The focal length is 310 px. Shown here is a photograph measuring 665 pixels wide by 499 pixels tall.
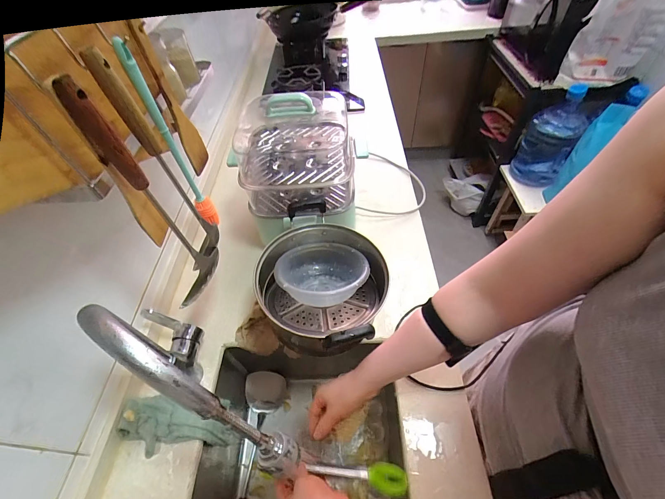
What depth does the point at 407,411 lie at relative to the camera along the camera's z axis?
522 mm

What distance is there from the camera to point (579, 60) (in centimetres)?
112.3

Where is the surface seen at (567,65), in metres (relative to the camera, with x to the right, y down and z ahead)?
(0.883, -0.694, 1.153)

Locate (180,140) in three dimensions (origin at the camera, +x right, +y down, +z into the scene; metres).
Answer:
(-0.247, -0.177, 0.499)

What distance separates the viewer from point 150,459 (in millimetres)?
499

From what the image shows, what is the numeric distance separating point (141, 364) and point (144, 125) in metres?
0.272

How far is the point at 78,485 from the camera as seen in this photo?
0.453 m

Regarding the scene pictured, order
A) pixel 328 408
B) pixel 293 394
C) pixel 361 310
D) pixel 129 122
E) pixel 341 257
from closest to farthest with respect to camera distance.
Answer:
pixel 129 122
pixel 328 408
pixel 361 310
pixel 341 257
pixel 293 394

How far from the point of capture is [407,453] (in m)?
0.487

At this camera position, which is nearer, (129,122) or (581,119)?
(129,122)

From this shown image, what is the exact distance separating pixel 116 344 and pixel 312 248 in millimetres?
411

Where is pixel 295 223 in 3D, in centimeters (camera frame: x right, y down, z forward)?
(-7.7, -5.4, 63.2)

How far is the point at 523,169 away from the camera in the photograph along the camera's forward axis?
4.400ft

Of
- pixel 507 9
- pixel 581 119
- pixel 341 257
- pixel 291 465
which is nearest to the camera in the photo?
pixel 291 465

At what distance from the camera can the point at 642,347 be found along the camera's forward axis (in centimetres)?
21.5

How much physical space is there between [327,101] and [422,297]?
51.0cm

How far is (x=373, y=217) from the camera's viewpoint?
31.78 inches

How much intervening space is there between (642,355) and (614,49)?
4.475ft

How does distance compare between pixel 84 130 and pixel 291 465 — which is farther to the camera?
pixel 291 465

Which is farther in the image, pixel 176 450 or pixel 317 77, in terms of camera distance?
pixel 317 77

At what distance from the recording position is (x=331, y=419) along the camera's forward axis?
47.0 centimetres

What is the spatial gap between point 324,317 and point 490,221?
149.3 centimetres

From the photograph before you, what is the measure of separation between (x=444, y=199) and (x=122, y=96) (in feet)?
5.946
